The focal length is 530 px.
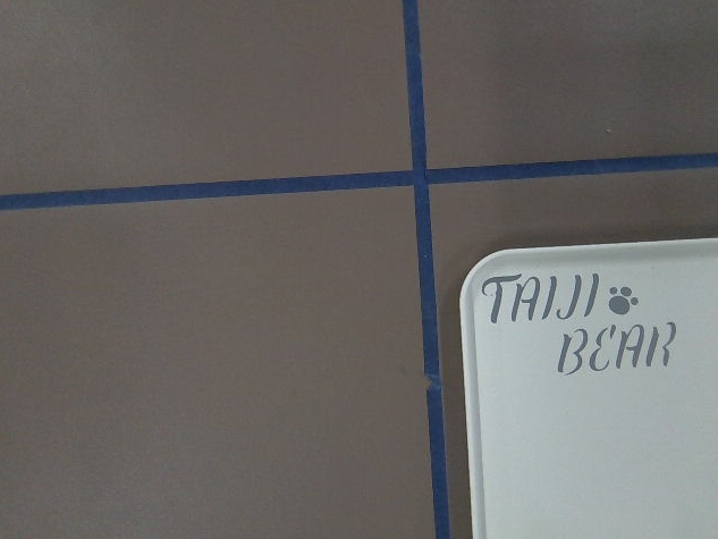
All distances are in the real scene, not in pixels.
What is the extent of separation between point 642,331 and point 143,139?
13.98 inches

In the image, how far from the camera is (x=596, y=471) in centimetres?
35.2

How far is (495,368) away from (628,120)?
0.616 ft

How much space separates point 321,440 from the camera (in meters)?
0.352

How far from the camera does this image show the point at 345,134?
34.9 cm

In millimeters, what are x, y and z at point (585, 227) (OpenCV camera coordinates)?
(152, -28, 352)

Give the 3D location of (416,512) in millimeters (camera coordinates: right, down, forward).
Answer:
(39, 163, 353)

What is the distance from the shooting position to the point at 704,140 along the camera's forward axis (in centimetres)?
35.3

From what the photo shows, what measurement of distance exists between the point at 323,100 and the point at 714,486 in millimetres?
369

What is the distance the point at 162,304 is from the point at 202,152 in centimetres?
10.4

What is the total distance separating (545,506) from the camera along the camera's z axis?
1.153 feet

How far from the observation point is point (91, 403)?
35.0 cm

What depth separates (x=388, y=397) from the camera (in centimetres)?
35.2

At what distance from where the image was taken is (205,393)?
0.351 meters

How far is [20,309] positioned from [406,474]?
279mm

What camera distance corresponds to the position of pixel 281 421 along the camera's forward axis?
351mm

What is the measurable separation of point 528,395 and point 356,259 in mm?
146

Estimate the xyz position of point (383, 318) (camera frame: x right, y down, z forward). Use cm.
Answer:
(1.7, 3.3, 35.1)
